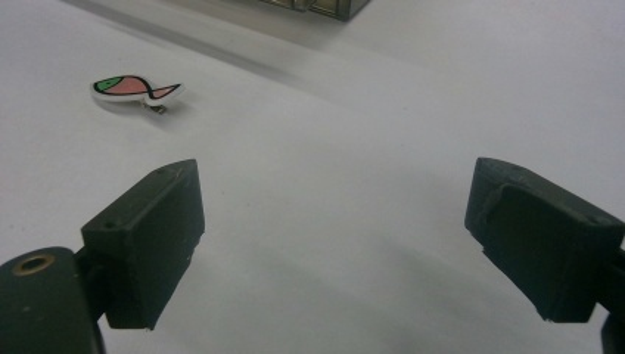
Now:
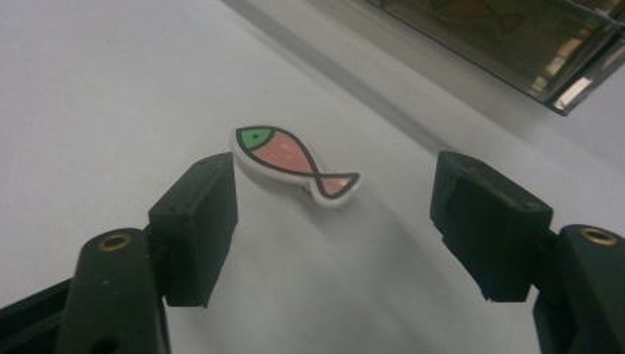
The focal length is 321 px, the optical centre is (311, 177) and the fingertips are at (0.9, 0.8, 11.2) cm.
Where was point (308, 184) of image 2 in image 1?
[143, 98]
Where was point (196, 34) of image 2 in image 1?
[59, 32]
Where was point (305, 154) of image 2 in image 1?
[144, 83]
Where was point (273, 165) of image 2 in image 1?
[118, 93]
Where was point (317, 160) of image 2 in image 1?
[152, 84]
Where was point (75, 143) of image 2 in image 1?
out of view
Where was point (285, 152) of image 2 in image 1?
[129, 86]
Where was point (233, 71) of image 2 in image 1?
[91, 50]
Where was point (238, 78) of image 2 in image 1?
[95, 54]
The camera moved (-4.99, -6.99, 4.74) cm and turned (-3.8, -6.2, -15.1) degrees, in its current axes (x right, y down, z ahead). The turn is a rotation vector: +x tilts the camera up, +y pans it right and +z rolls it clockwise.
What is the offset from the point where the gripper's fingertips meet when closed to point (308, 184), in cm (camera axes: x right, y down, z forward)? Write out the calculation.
Same point in image 1: (143, 98)
Lens distortion: small
Without the rotation = (143, 98) rotated by (3.8, 6.2, 15.1) degrees = (209, 43)
Disparity in y = 43 − 184 = -141 px
Pixels from centre = 43 − 177 = -134 px
Depth = (focal length × move down − pixels from centre × move ahead) ÷ disparity = (321 × (-6.99) − (-134) × 4.74) ÷ (-141) = (-2243.79 − (-635.16)) ÷ (-141) = -1608.63 ÷ (-141) = 11.4 cm
Right of the camera = (x − centre x) × depth ÷ focal length = (308 − 311) × 11.4 ÷ 321 = -0.1 cm
Down from the camera = (y − centre y) × depth ÷ focal length = (184 − 177) × 11.4 ÷ 321 = 0.2 cm
Offset = (right, down, depth) − fingertips = (-0.1, 0.2, 11.4) − (0.9, 0.8, 11.2) = (-1.0, -0.6, 0.2) cm
Between the fingers? yes
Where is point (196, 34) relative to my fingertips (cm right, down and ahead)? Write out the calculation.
Same point in image 1: (59, 32)
Lens distortion: small
Without the rotation = (59, 32) rotated by (3.8, 6.2, 15.1) degrees = (149, -38)
Disparity in y = -38 − 34 = -72 px
Pixels from centre = -38 − 177 = -215 px
Depth = (focal length × move down − pixels from centre × move ahead) ÷ disparity = (321 × (-6.99) − (-215) × 4.74) ÷ (-72) = (-2243.79 − (-1019.1)) ÷ (-72) = -1224.69 ÷ (-72) = 17.0 cm
Right of the camera = (x − centre x) × depth ÷ focal length = (196 − 311) × 17.0 ÷ 321 = -6.1 cm
Down from the camera = (y − centre y) × depth ÷ focal length = (34 − 177) × 17.0 ÷ 321 = -7.6 cm
Offset = (right, down, depth) − fingertips = (-6.1, -7.6, 17.0) − (0.9, 0.8, 11.2) = (-7.0, -8.4, 5.8) cm
Between the fingers? no
